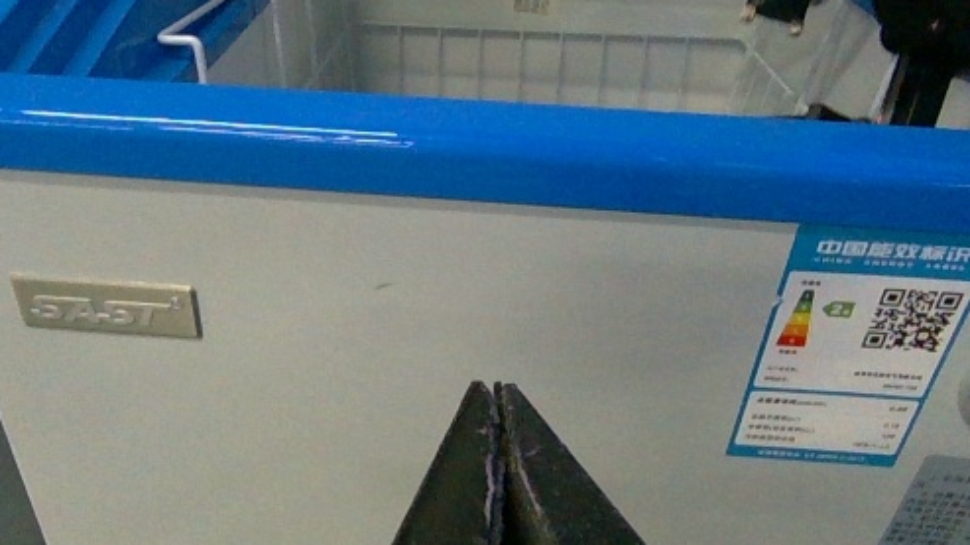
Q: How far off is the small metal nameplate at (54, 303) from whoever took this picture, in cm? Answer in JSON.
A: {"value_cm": 28.6}
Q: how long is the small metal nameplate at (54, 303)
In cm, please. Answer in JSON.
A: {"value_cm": 6.7}
